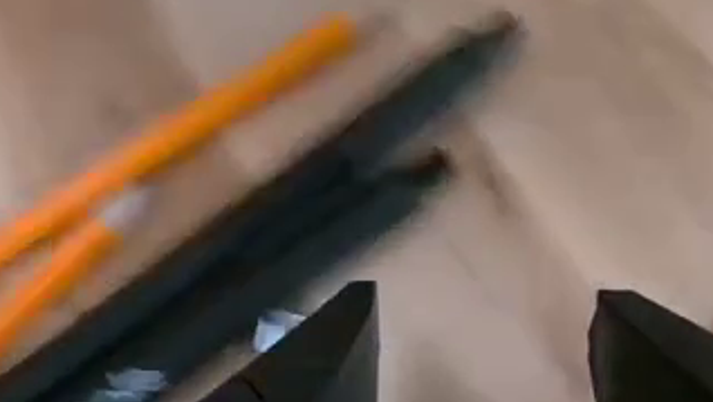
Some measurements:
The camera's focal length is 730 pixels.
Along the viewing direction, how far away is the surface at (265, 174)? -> approximately 147 millimeters
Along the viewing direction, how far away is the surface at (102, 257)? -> approximately 150 millimeters
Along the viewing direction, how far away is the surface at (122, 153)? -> approximately 154 millimeters
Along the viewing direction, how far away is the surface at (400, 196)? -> approximately 136 millimeters
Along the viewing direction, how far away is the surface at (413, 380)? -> approximately 126 millimeters
